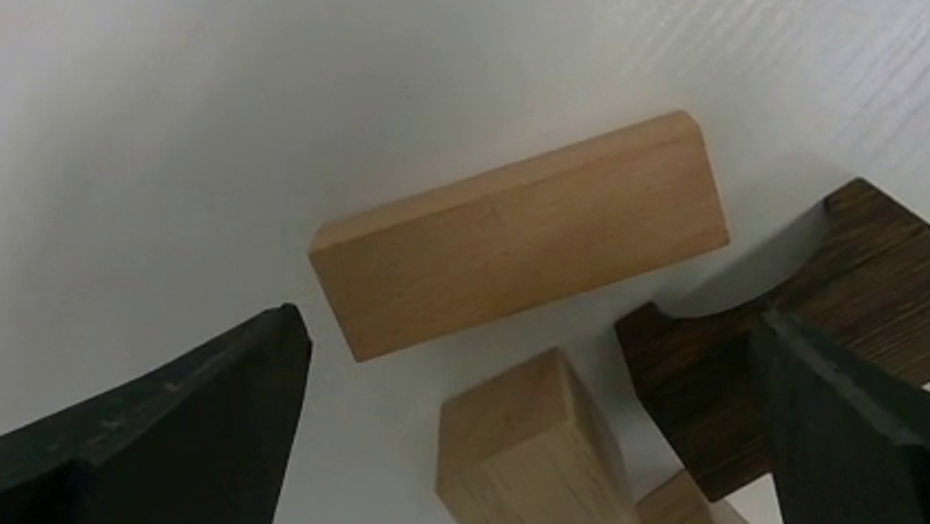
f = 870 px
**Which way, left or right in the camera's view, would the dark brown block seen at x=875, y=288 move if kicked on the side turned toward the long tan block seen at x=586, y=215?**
right

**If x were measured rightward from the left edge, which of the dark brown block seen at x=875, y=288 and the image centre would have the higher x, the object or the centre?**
the object

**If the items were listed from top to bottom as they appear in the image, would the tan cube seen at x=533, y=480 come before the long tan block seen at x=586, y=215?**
no

